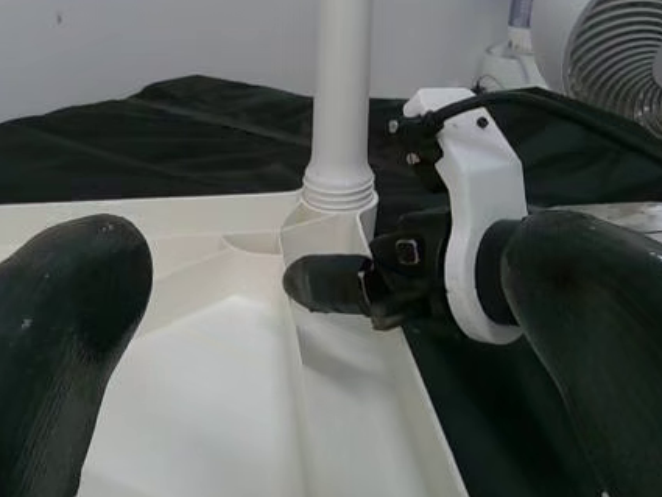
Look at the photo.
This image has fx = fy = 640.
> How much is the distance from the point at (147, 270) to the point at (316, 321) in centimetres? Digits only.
25.4
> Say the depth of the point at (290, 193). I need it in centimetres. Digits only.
41.7
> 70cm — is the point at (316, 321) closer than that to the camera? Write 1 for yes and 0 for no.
1
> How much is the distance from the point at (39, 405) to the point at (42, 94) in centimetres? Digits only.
59.4
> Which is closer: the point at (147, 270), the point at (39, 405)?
point at (39, 405)
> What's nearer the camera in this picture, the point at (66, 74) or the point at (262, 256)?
point at (262, 256)
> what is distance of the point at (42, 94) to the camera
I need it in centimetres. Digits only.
57.7
